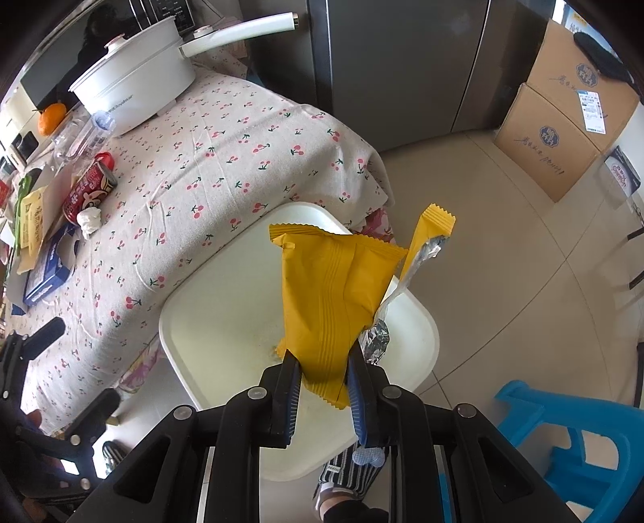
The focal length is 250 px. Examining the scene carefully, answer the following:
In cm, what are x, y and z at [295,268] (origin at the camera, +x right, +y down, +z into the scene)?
(-1.3, -0.7, 11.3)

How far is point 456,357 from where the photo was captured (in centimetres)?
43.7

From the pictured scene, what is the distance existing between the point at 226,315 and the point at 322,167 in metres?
0.190

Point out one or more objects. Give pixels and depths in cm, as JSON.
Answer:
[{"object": "torn yellow-and-silver strip", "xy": [419, 258], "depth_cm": 11.8}, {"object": "yellow snack wrapper", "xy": [334, 290], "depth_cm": 11.4}]

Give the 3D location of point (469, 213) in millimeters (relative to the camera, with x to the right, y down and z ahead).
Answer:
(374, -179, 540)

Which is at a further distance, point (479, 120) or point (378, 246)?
point (479, 120)

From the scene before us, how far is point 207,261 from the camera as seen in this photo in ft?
0.740

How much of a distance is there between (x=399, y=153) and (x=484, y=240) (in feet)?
1.080

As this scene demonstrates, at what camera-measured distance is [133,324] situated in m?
0.193

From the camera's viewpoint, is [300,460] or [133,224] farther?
[133,224]

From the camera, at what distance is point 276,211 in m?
0.243

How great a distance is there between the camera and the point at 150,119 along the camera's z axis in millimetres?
290

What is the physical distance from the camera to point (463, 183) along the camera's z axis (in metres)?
0.571

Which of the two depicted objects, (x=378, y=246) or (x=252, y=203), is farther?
(x=252, y=203)

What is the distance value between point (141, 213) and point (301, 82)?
1.484 feet

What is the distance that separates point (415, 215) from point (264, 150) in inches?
16.81

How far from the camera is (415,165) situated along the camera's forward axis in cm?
59.1

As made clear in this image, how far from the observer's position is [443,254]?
50.7 centimetres
